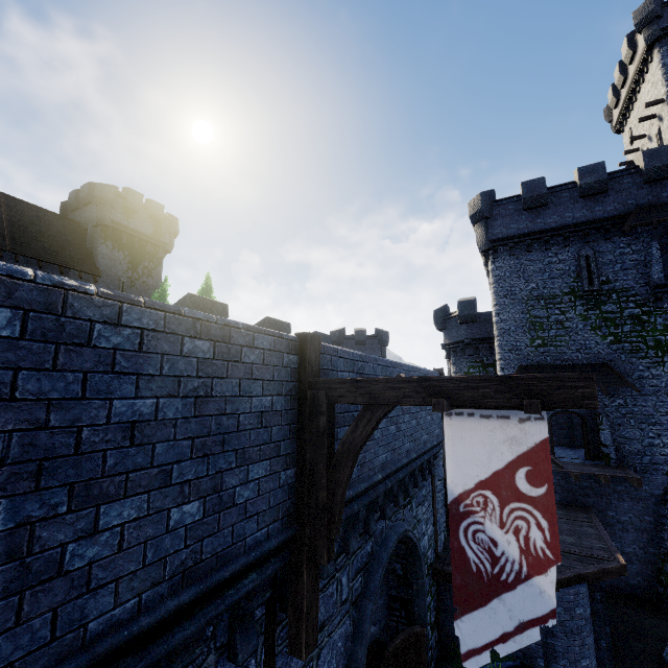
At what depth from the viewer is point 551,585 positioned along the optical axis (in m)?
3.42

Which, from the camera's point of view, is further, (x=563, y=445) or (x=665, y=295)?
(x=563, y=445)

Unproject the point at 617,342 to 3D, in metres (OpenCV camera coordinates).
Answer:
(16.03, 0.50, 18.89)

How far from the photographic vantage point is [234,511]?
348cm

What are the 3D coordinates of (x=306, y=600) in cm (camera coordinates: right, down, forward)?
(-34, 332, 415)

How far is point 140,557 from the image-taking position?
2.61 metres

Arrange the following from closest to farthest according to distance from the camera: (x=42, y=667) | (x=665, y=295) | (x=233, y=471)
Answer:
(x=42, y=667)
(x=233, y=471)
(x=665, y=295)

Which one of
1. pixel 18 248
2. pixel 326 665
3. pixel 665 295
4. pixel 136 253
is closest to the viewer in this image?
pixel 326 665

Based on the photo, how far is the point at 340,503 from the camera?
13.7 ft

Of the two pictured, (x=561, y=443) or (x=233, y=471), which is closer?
(x=233, y=471)

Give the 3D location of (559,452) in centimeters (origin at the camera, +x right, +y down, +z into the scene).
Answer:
(1484, 778, 2194)

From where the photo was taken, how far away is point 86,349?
240 cm

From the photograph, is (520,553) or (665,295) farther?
(665,295)

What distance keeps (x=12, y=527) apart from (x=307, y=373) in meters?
3.11

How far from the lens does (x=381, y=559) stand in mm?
7621

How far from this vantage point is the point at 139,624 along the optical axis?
8.23ft

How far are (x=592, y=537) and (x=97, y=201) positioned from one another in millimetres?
40486

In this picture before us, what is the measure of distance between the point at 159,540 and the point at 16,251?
30803 mm

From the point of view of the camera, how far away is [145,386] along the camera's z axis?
2758 mm

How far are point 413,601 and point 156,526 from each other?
35.3ft

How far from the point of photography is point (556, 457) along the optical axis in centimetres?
2019

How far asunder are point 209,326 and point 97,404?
121cm

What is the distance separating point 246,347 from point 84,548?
84.9 inches
